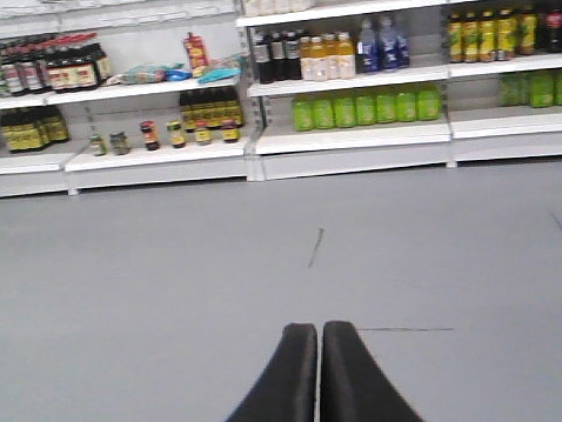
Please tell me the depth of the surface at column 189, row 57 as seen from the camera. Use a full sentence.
Measured from the camera, the surface at column 189, row 57 is 2.89 m away.
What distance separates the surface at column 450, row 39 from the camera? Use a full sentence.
The depth of the surface at column 450, row 39 is 2.49 m.
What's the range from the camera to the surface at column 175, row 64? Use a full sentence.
The z-distance from the camera to the surface at column 175, row 64 is 2.97 m.
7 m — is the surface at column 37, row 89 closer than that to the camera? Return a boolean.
true
